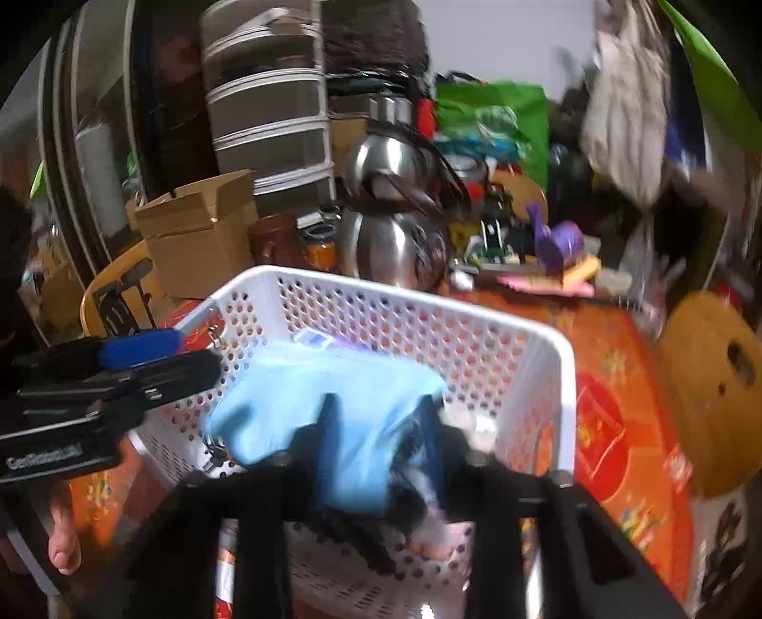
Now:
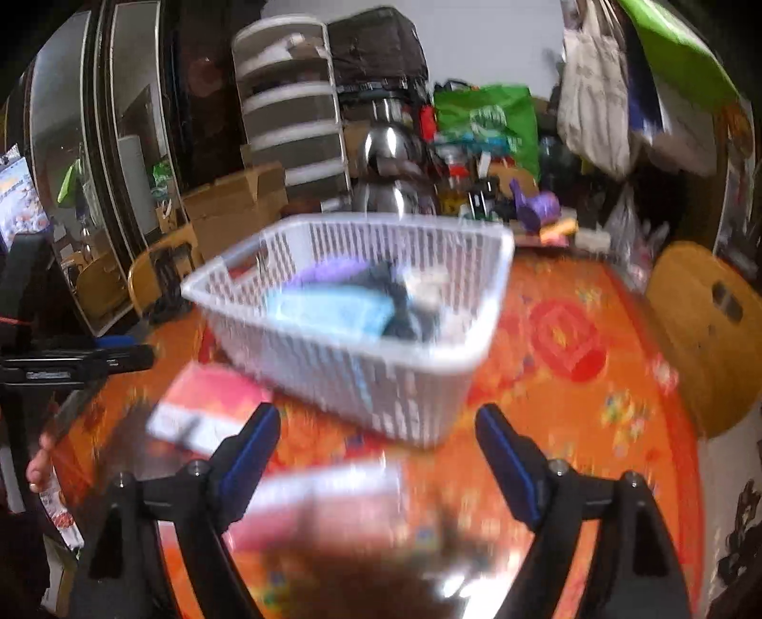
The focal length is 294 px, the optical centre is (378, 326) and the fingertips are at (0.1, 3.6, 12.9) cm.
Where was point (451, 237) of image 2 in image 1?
[481, 326]
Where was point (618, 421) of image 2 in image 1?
[631, 535]
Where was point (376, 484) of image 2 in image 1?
out of view
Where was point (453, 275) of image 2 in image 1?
[475, 372]
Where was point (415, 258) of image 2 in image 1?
[425, 341]
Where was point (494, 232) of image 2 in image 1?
[543, 328]
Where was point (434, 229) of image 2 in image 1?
[455, 312]
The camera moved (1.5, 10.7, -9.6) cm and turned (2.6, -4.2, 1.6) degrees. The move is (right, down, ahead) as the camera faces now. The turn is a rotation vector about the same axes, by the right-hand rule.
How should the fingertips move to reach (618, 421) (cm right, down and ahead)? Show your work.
Match in image 1: (631, 535)
Lens distortion: too large to triangulate
Depth ~ 20.8 cm
Right of the camera ~ 24.1 cm
Down from the camera ~ 9.5 cm
Offset = (right, down, depth) - fingertips = (24.1, 9.5, 20.8) - (0.1, 3.6, 12.9) = (24.0, 5.9, 7.9) cm
Between the fingers? no
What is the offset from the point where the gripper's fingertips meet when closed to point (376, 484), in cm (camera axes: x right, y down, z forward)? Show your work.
Match in image 1: out of view, so can't triangulate
Depth ~ 20.2 cm
Right of the camera ~ -0.1 cm
Down from the camera ~ 12.2 cm
Offset = (right, down, depth) - fingertips = (-0.1, 12.2, 20.2) - (0.1, 3.6, 12.9) = (-0.2, 8.6, 7.3) cm
Between the fingers? no
